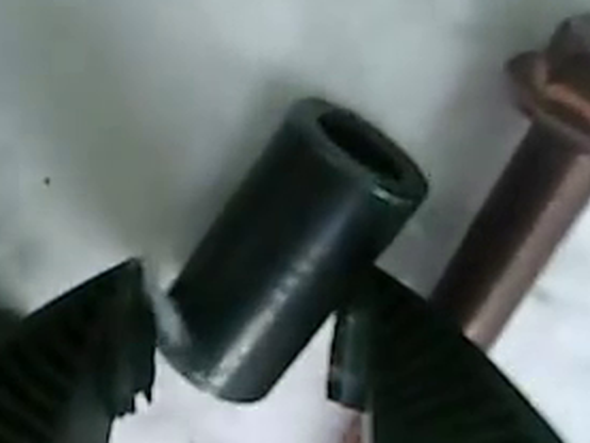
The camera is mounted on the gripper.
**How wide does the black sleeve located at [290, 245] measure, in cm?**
roughly 2.0 cm

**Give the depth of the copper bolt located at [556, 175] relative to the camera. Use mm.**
roughly 116 mm

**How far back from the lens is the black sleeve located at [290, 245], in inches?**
roughly 4.7 in

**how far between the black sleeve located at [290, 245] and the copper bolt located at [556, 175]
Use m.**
roughly 0.033 m

